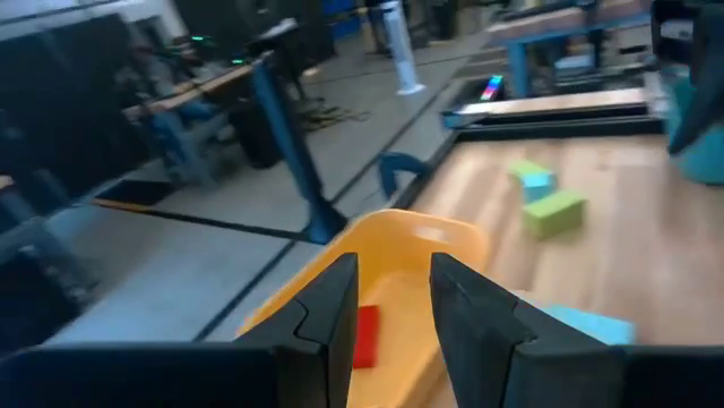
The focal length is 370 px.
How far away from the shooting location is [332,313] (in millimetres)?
69

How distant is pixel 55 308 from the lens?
2.182 meters

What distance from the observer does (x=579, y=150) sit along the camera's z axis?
1.730 feet

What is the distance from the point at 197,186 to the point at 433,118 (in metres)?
2.352

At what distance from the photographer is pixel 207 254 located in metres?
2.435

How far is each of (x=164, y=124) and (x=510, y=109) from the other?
341.1cm

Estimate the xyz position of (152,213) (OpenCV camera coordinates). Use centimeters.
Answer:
(-196.1, 5.8, 336.9)

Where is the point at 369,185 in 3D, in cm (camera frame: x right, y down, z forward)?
(3.3, -14.7, 246.7)

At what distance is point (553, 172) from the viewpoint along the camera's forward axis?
0.501 m

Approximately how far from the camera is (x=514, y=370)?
6.0 centimetres

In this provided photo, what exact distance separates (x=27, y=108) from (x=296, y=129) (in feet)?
10.664

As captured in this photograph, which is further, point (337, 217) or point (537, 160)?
point (337, 217)

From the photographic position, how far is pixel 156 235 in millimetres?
2917

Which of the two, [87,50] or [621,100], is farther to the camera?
[87,50]

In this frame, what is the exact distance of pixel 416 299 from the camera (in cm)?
37.7

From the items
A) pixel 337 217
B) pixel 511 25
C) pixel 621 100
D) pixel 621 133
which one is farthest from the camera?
pixel 337 217

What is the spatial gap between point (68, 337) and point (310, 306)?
2753mm

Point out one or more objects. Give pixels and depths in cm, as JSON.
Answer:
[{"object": "red block", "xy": [364, 336], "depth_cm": 34.3}, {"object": "yellow bin", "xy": [385, 266], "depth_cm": 41.0}]
